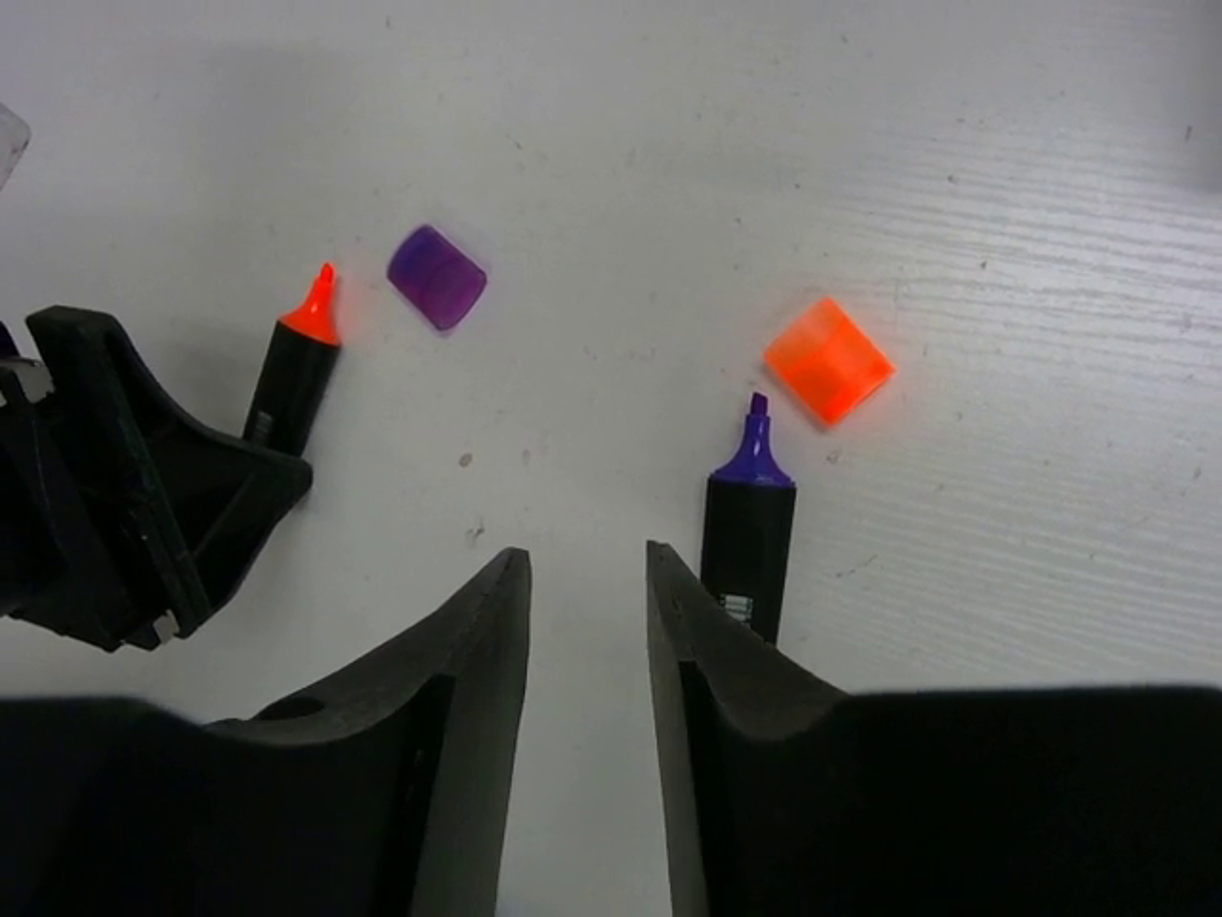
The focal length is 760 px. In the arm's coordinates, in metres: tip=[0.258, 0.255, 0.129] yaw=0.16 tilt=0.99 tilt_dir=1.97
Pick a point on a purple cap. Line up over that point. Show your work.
Purple cap: at (430, 272)
Spot straight below the gripper: (699, 545)
Offset right in the picture ≈ -0.093 m
Offset up in the picture ≈ 0.096 m
Picture right, in the arm's axes = (cos(yaw), sin(yaw)) = (cos(0.16), sin(0.16)) = (0.987, 0.159)
Picture up, in the arm's axes = (-sin(yaw), cos(yaw)) = (-0.159, 0.987)
Move = offset right × picture right + offset up × picture up = -0.093 × (0.987, 0.159) + 0.096 × (-0.159, 0.987) = (-0.107, 0.080) m
New position = tip + move = (0.258, 0.255) + (-0.107, 0.080) = (0.151, 0.335) m
Length of the move = √((-0.107)² + 0.080²) = 0.134 m
Lined up to begin with (within 0.02 m)? 0.134 ≥ 0.02, so no
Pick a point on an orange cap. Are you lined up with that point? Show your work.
Orange cap: at (829, 363)
Spot straight below the gripper: (699, 545)
Offset right in the picture ≈ 0.041 m
Offset up in the picture ≈ 0.053 m
Picture right, in the arm's axes = (cos(yaw), sin(yaw)) = (cos(0.16), sin(0.16)) = (0.987, 0.159)
Picture up, in the arm's axes = (-sin(yaw), cos(yaw)) = (-0.159, 0.987)
Move = offset right × picture right + offset up × picture up = 0.041 × (0.987, 0.159) + 0.053 × (-0.159, 0.987) = (0.032, 0.059) m
New position = tip + move = (0.258, 0.255) + (0.032, 0.059) = (0.290, 0.314) m
Length of the move = √(0.032² + 0.059²) = 0.067 m
Lined up (within 0.02 m)? 0.067 ≥ 0.02, so no
